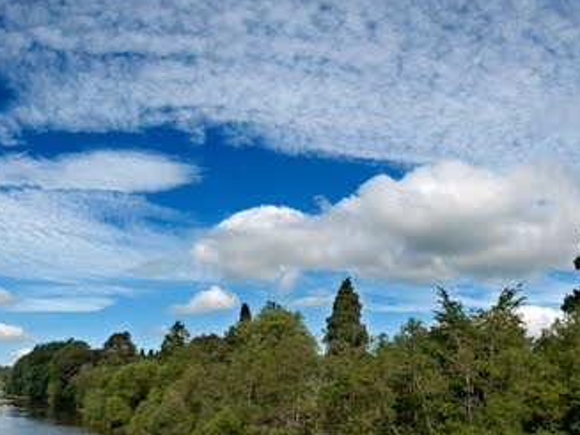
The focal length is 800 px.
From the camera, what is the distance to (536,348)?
49713 millimetres

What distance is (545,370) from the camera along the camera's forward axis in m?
45.4

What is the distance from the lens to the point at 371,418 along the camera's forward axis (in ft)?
160

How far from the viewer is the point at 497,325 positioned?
49.1 meters

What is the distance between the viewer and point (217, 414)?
259 ft

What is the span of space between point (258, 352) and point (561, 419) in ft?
136

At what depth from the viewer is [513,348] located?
47.1 metres

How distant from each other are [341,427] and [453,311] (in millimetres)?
9605

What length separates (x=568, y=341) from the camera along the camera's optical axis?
48860 mm

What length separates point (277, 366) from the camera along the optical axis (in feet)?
240

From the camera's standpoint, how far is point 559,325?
51.0 metres

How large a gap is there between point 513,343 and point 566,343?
102 inches

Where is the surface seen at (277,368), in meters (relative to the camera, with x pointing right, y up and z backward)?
(-1.72, -13.20, -73.01)

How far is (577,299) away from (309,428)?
96.4 feet

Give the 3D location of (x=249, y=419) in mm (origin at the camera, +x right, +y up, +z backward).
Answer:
(-4279, -18310, -74868)

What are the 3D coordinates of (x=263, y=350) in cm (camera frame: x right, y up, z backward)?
(-324, -1294, -8075)
